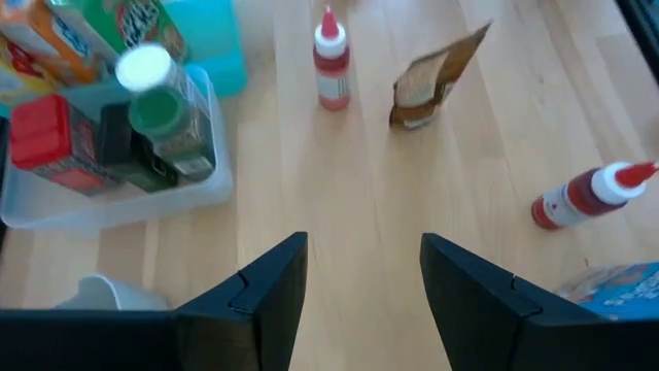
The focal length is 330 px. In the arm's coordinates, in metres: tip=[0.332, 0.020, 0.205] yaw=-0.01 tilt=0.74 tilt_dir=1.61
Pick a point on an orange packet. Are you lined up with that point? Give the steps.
Orange packet: pixel (33, 27)
Going straight down, the gripper lands at: (355, 297)
Gap right in the picture: about -0.264 m
Gap up in the picture: about 0.208 m
Picture right, in the arm's axes = (cos(yaw), sin(yaw)) = (cos(-0.01), sin(-0.01)) = (1.000, -0.010)
Picture up, in the arm's axes = (-sin(yaw), cos(yaw)) = (0.010, 1.000)
Move = gap right * picture right + gap up * picture up = -0.264 * (1.000, -0.010) + 0.208 * (0.010, 1.000) = (-0.262, 0.211) m
Target = tip + move = (0.332, 0.020) + (-0.262, 0.211) = (0.070, 0.231) m
Length of the move = sqrt((-0.262)^2 + 0.211^2) = 0.336 m
Lined up (within 0.02 m)? 0.336 >= 0.02, so no
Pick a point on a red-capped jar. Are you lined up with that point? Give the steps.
Red-capped jar: pixel (51, 132)
Going straight down, the gripper lands at: (355, 297)
Gap right in the picture: about -0.254 m
Gap up in the picture: about 0.128 m
Picture right, in the arm's axes = (cos(yaw), sin(yaw)) = (cos(-0.01), sin(-0.01)) = (1.000, -0.010)
Picture up, in the arm's axes = (-sin(yaw), cos(yaw)) = (0.010, 1.000)
Move = gap right * picture right + gap up * picture up = -0.254 * (1.000, -0.010) + 0.128 * (0.010, 1.000) = (-0.253, 0.131) m
Target = tip + move = (0.332, 0.020) + (-0.253, 0.131) = (0.079, 0.151) m
Length of the move = sqrt((-0.253)^2 + 0.131^2) = 0.285 m
Lined up (within 0.02 m)? 0.285 >= 0.02, so no
